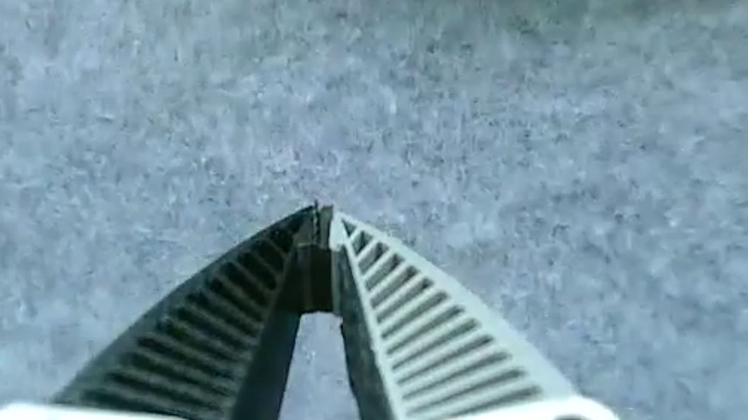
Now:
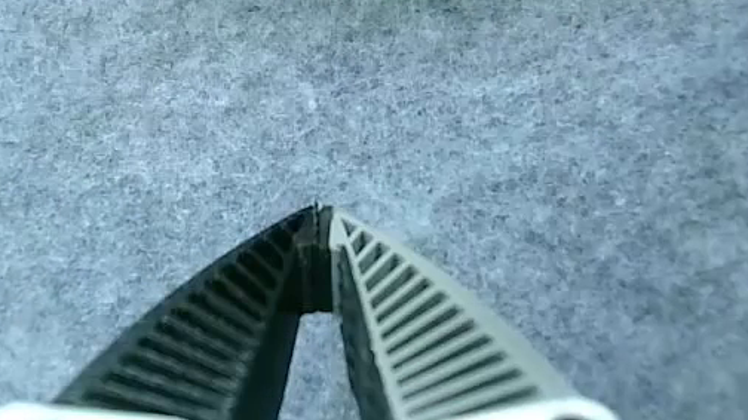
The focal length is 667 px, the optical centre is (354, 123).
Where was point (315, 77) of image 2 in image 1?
[396, 83]
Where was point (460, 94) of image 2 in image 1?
[531, 109]
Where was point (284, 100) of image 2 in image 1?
[365, 101]
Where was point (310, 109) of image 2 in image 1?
[390, 111]
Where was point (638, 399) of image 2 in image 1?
[677, 406]
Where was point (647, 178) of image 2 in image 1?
[700, 203]
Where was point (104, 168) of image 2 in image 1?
[192, 149]
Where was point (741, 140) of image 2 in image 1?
out of view
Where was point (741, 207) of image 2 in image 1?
out of view
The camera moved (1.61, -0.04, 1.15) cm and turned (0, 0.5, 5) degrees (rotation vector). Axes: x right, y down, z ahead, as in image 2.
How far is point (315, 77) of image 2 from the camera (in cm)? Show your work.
Same point in image 1: (396, 83)
Lens distortion: small
Without the rotation = (396, 83) rotated by (0, -0.5, -5) degrees = (387, 80)
Parallax in x = 387 - 315 = 72 px
Pixels from centre = 387 - 354 = 33 px
Depth = (focal length * move right - pixels from centre * move ahead) / parallax = (667 * 1.61 - 33 * 1.15) / 72 = (1073.87 - 37.95) / 72 = 1035.92 / 72 = 14.4 cm
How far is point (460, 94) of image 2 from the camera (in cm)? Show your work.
Same point in image 1: (531, 109)
Lens distortion: small
Without the rotation = (531, 109) rotated by (0, -0.5, -5) degrees = (523, 94)
Parallax in x = 523 - 460 = 63 px
Pixels from centre = 523 - 354 = 169 px
Depth = (focal length * move right - pixels from centre * move ahead) / parallax = (667 * 1.61 - 169 * 1.15) / 63 = (1073.87 - 194.35) / 63 = 879.52 / 63 = 14.0 cm
